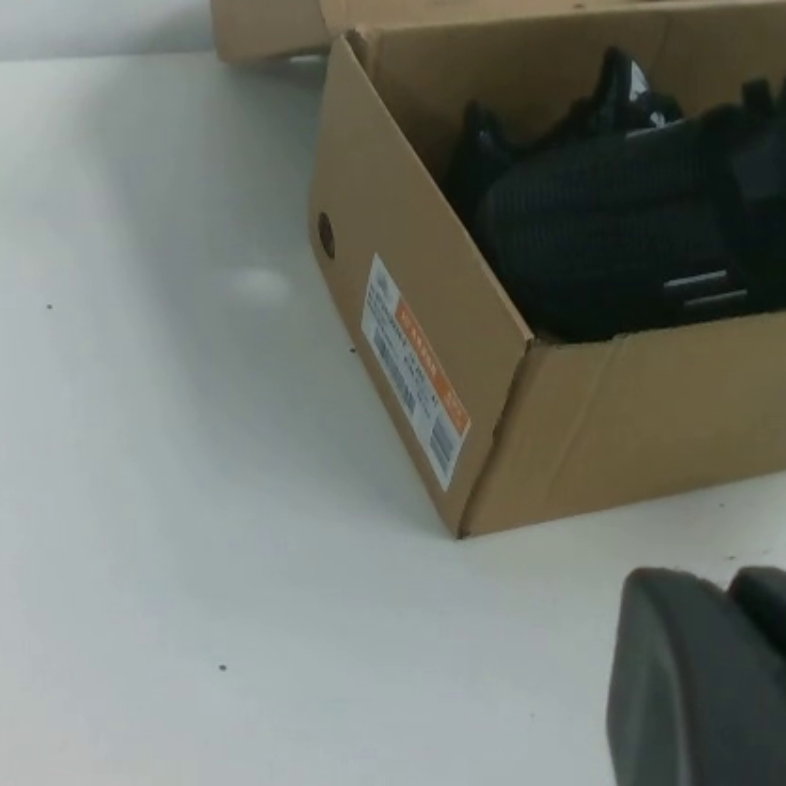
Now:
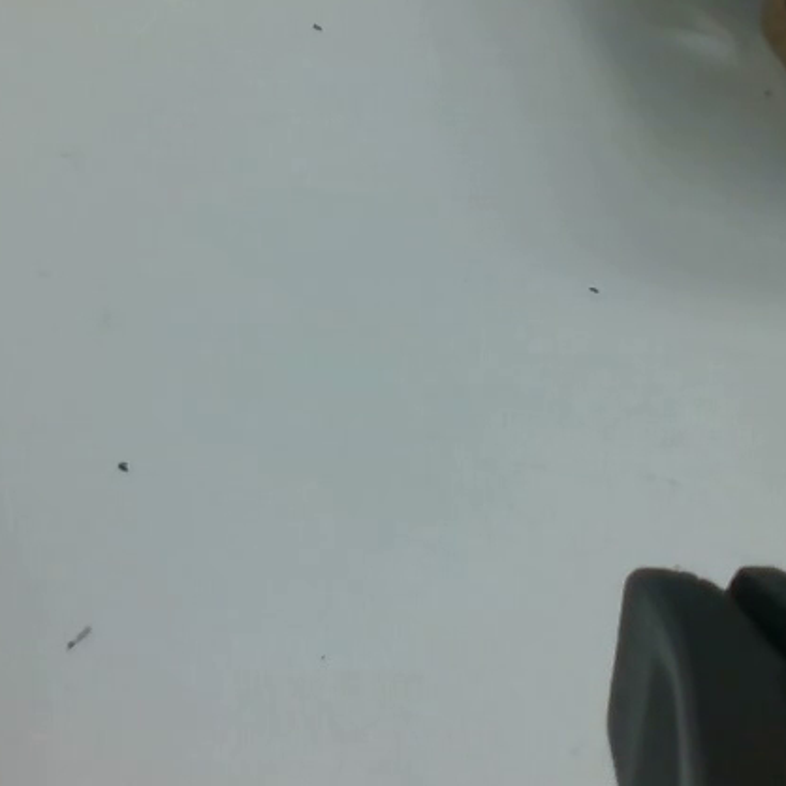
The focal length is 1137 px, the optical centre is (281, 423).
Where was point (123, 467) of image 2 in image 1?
out of view
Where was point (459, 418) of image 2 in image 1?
out of view
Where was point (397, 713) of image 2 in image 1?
out of view
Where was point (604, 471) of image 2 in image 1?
out of view
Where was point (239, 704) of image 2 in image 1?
out of view
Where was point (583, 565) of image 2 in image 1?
out of view
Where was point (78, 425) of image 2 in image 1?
out of view
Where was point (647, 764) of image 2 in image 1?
on the gripper
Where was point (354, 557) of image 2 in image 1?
out of view
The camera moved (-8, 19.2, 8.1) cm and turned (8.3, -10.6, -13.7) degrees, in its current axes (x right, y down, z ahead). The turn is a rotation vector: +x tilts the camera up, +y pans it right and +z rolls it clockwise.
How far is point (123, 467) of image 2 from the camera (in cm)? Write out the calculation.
Same point in image 1: out of view, so can't triangulate
Depth by eye ~ 27.8 cm
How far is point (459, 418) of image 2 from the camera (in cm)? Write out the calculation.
Same point in image 1: out of view, so can't triangulate
Depth by eye ~ 30.5 cm
